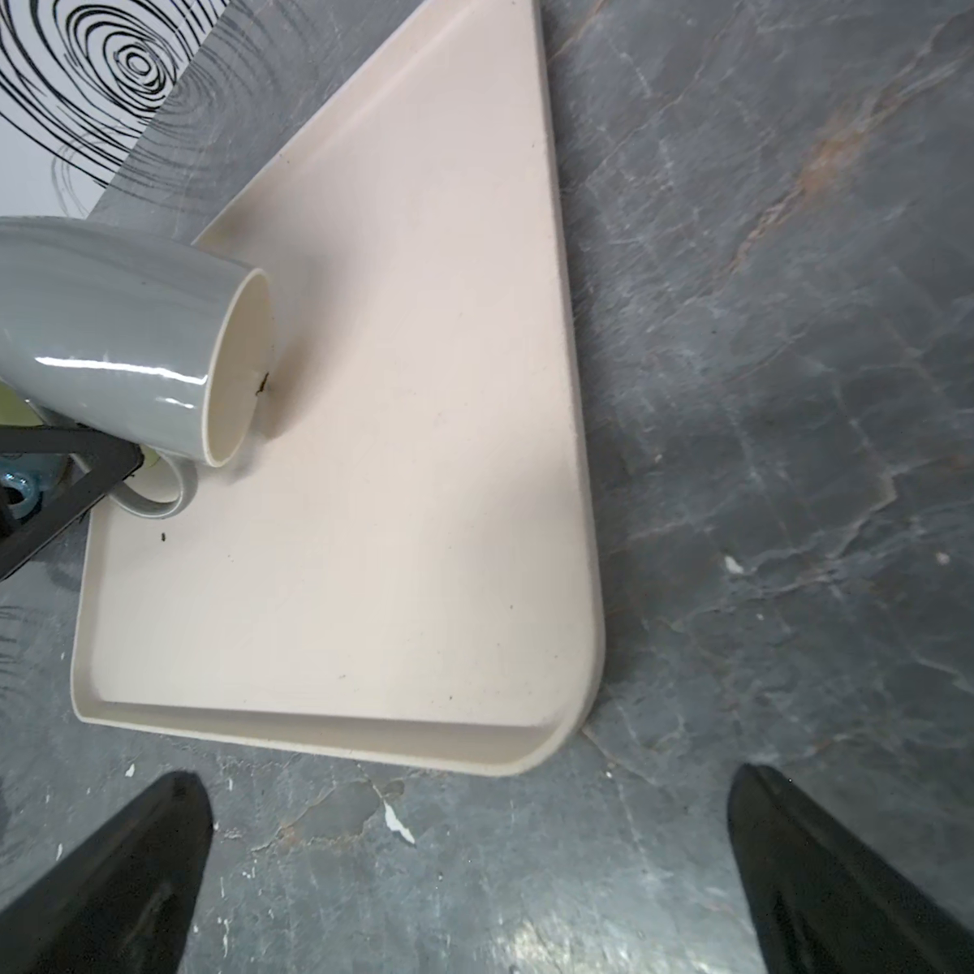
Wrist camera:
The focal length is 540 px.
**Question:** how far till the fingertips are even with the mug @ (123, 326)
Measure in cm.
**Answer:** 13.5

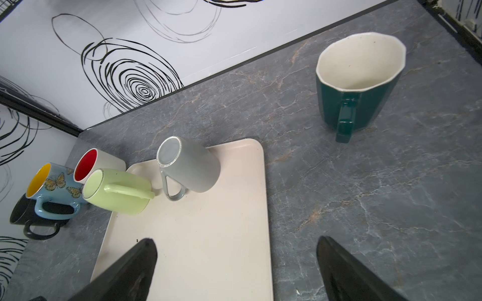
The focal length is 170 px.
**Question:** how far till the fingertips are even with the beige tray @ (208, 231)
Measure in cm.
**Answer:** 14.5

